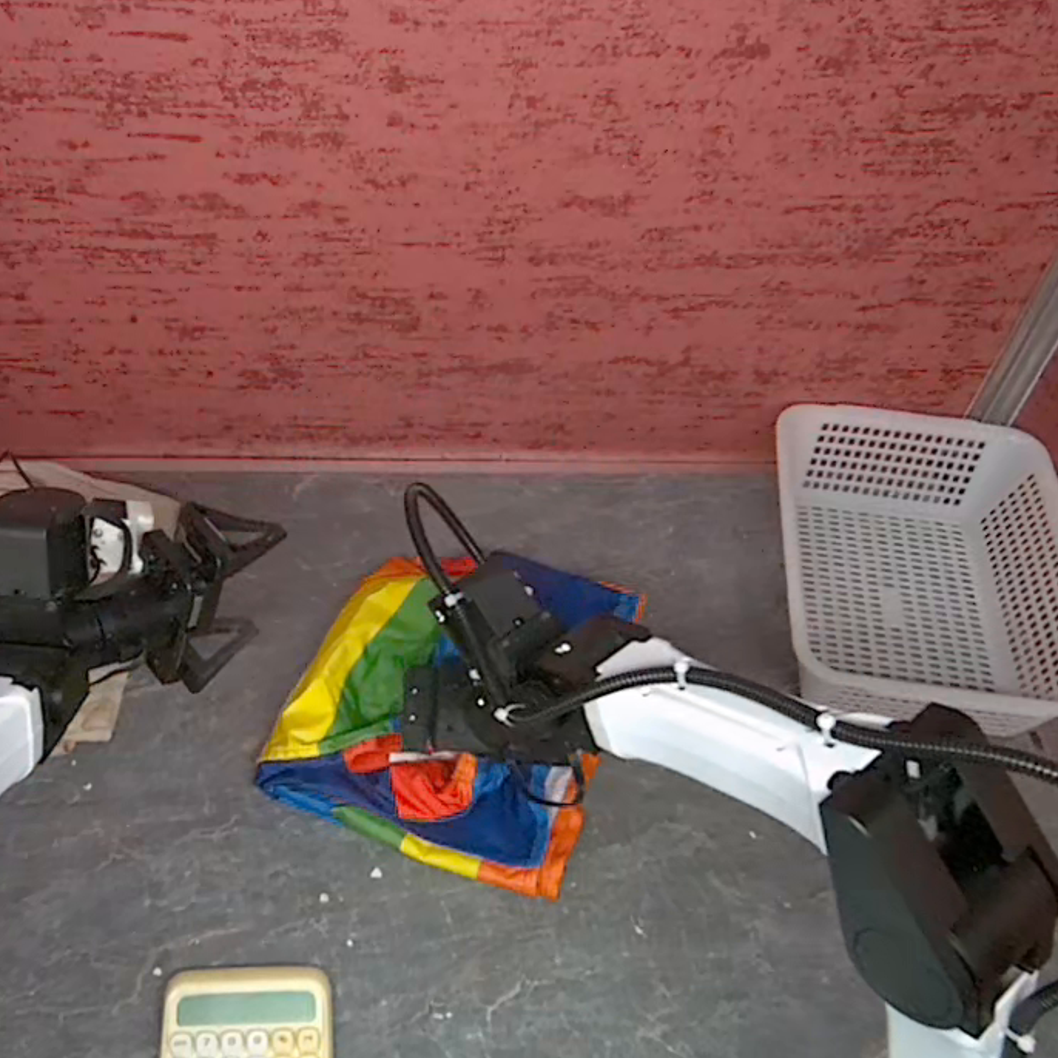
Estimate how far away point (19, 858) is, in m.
0.94
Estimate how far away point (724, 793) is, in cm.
61.9
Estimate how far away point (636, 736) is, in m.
0.66
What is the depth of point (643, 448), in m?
1.27
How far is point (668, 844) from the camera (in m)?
0.96
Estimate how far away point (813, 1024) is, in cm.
86.7
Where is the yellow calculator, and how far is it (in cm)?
(245, 1055), 82.2 cm
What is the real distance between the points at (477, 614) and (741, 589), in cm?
49.5
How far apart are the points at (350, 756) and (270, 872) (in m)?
0.12
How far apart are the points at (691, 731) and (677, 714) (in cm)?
1.2
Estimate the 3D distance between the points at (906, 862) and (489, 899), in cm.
47.1
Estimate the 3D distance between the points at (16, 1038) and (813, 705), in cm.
63.8
